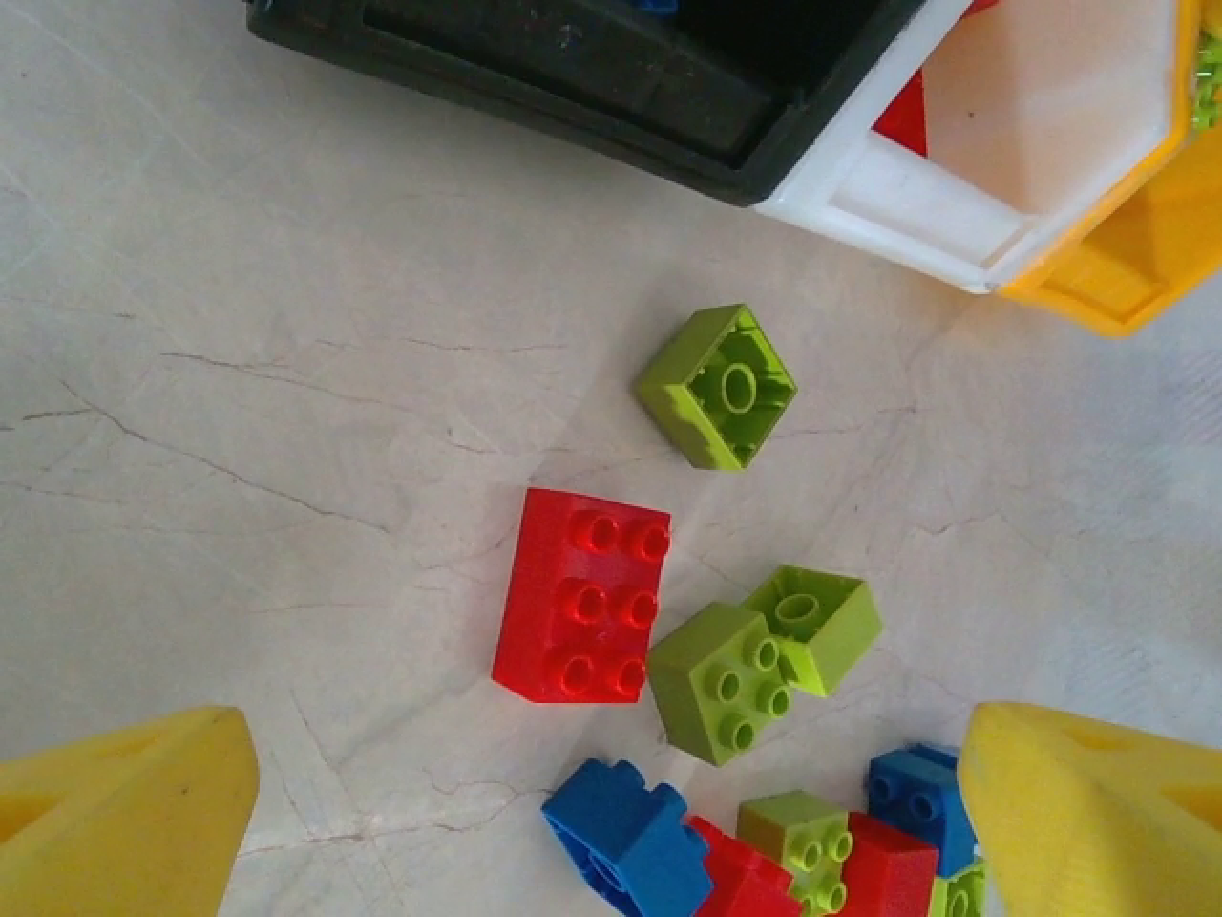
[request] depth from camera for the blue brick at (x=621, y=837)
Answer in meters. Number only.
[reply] 0.174
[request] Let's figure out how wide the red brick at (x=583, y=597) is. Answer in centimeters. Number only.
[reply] 3.6
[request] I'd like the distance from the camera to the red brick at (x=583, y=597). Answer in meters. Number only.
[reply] 0.172
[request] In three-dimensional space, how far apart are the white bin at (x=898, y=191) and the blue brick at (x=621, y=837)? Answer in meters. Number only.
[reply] 0.181
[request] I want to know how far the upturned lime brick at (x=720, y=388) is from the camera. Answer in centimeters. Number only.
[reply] 19.4
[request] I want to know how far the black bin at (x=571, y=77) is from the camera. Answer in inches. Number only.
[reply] 5.7
